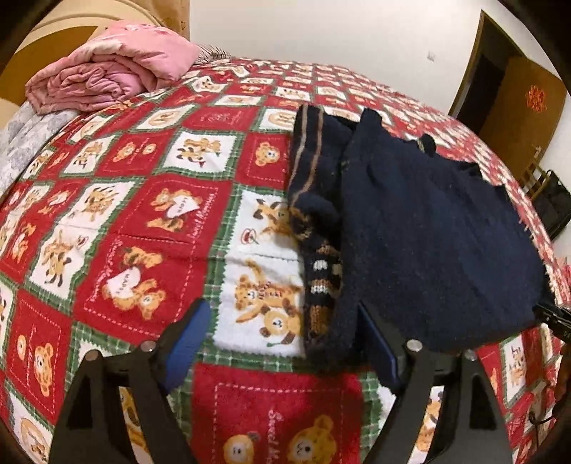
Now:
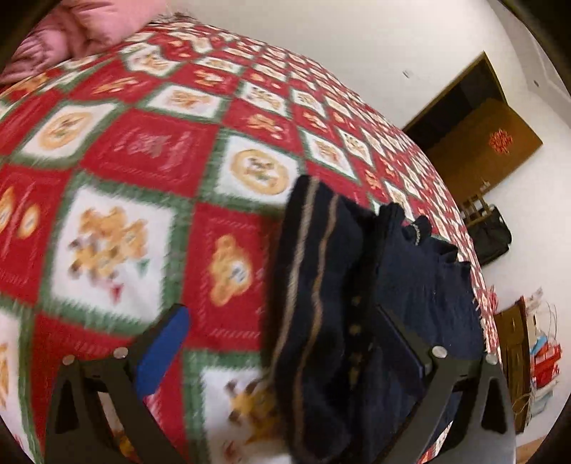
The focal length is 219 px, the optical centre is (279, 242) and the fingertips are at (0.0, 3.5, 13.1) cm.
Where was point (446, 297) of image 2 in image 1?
[474, 201]
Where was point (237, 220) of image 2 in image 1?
[271, 136]
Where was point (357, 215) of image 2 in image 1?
[346, 122]
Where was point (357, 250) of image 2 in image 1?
[346, 137]
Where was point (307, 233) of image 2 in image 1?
[306, 128]
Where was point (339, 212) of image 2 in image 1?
[326, 117]
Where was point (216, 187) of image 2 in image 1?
[260, 126]
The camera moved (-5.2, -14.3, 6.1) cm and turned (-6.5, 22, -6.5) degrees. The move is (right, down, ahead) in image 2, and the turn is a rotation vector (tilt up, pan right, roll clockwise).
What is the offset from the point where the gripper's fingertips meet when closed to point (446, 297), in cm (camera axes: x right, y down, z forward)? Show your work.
Match in image 1: (474, 201)
Lens distortion: too large to triangulate
Estimated depth ~ 23.0 cm
Right of the camera ~ 23.3 cm
Down from the camera ~ 7.6 cm
From the fingertips = (right, down, depth) - fingertips = (23.3, 7.6, 23.0) - (0.0, 3.5, 13.1) = (23.3, 4.1, 9.9) cm
Would the fingertips close on that exact spot? no
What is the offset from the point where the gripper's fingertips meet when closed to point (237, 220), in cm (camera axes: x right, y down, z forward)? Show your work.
Match in image 1: (271, 136)
Lens distortion: too large to triangulate
Estimated depth ~ 14.7 cm
Right of the camera = (x - centre x) * depth / focal length = (237 - 279) * 14.7 / 219 = -2.8 cm
Down from the camera = (y - centre y) * depth / focal length = (220 - 242) * 14.7 / 219 = -1.5 cm
From the fingertips = (right, down, depth) - fingertips = (-2.8, -1.5, 14.7) - (0.0, 3.5, 13.1) = (-2.8, -5.0, 1.6) cm
Would the fingertips close on that exact spot? no
